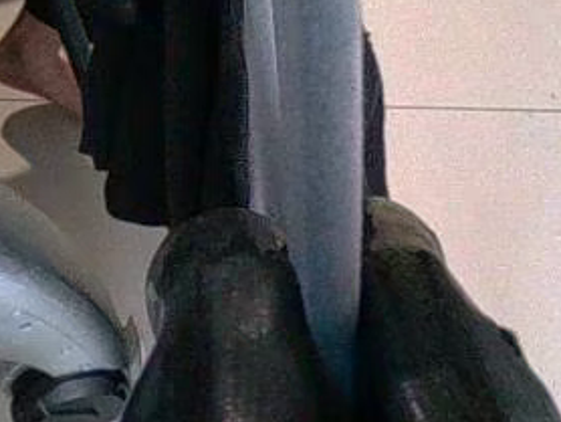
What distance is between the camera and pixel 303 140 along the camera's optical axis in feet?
0.21

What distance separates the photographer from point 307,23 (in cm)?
6.2

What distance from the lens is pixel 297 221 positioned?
6.9 centimetres

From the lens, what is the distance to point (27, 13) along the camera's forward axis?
41.53 inches

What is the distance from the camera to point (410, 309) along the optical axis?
67 mm

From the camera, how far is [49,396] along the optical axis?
48.2 centimetres

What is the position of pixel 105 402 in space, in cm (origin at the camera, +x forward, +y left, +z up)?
(49.6, 11.2, -12.3)

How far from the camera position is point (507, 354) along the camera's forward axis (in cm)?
6.7

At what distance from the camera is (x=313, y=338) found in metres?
0.07

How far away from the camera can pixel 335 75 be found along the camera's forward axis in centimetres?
6.3
